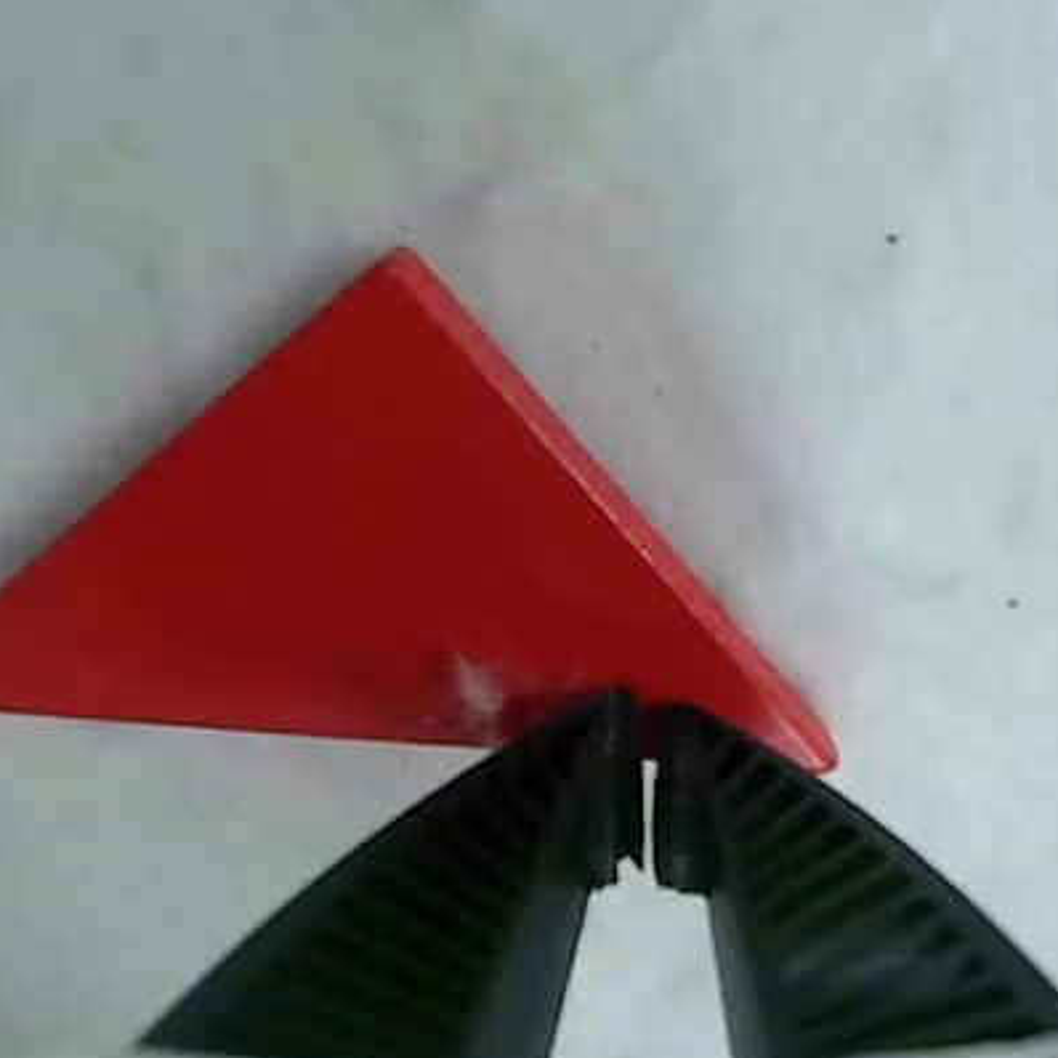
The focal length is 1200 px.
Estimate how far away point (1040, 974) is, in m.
0.086
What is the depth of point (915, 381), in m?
0.120
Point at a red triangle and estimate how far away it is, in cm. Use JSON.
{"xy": [357, 562], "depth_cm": 11.4}
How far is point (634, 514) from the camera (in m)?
0.119
